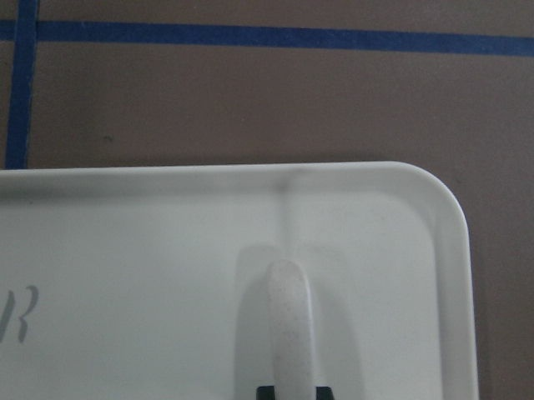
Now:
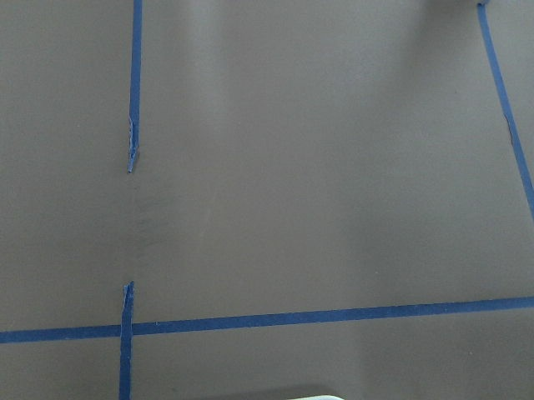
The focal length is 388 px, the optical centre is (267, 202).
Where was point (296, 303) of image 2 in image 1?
[346, 16]
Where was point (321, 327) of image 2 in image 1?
[389, 60]
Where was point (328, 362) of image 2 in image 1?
[397, 119]
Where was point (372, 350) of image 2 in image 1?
[479, 108]
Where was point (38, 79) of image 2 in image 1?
out of view
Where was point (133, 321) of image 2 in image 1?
[41, 19]
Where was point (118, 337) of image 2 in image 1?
[13, 45]
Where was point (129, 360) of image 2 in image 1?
[31, 84]
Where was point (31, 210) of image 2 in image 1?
out of view
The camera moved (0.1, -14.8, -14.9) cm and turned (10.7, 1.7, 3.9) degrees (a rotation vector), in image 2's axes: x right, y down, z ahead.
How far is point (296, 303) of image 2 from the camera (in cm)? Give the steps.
Match in image 1: (346, 16)
Lens distortion: small
With the camera's turn undone = (346, 16) rotated by (-10.7, -1.7, -3.9) degrees = (320, 95)
Parallax in y = 95 - 303 = -208 px
Pixels from centre = 95 - 202 = -107 px
Depth = (focal length × move down - pixels from centre × move ahead) / parallax = (388 × (-14.8) - (-107) × (-14.9)) / (-208) = (-5742.4 - 1594.3) / (-208) = -7336.7 / (-208) = 35.3 cm
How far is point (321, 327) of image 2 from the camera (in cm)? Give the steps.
Match in image 1: (389, 60)
Lens distortion: small
With the camera's turn undone = (389, 60) rotated by (-10.7, -1.7, -3.9) degrees = (364, 132)
Parallax in y = 132 - 327 = -195 px
Pixels from centre = 132 - 202 = -70 px
Depth = (focal length × move down - pixels from centre × move ahead) / parallax = (388 × (-14.8) - (-70) × (-14.9)) / (-195) = (-5742.4 - 1043) / (-195) = -6785.4 / (-195) = 34.8 cm
